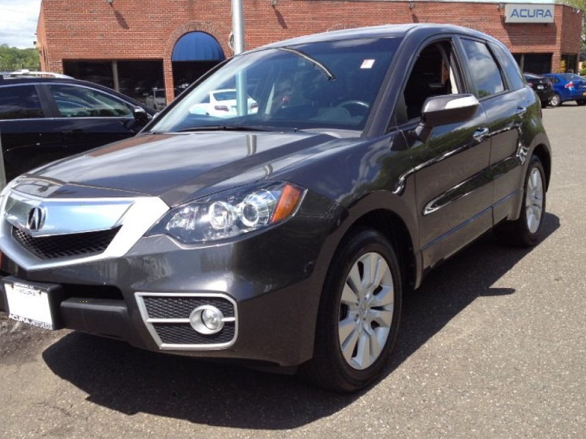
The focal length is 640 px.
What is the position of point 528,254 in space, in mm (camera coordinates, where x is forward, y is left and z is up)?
(5357, -1963, -295)

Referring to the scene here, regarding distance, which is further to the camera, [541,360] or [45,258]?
[541,360]

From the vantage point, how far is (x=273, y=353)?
8.67 feet

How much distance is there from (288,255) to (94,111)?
548 centimetres

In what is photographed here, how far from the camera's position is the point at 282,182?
2.71m

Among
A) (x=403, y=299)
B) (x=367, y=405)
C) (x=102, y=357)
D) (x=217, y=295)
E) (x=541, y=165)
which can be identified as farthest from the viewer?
(x=541, y=165)

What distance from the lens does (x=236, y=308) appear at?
250 centimetres

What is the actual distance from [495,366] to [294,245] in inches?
55.6

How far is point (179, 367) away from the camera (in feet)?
11.3

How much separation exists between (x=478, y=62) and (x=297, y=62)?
4.97ft

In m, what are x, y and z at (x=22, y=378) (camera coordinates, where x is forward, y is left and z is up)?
(3.44, 1.47, -0.86)

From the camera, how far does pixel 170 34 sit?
1099 inches

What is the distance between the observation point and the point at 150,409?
3.03 metres

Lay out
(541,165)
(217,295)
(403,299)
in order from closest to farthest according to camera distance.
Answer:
(217,295), (403,299), (541,165)

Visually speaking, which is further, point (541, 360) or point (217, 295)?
point (541, 360)

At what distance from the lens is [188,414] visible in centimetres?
297

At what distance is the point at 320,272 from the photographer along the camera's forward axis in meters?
2.73

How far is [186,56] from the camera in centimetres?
2826

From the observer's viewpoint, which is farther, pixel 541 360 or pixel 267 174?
pixel 541 360

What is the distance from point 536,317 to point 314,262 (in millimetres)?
1962

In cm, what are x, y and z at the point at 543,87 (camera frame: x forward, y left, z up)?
(733, -285, 150)

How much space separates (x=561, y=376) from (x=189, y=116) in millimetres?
2668

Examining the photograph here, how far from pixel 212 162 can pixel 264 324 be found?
0.84 m
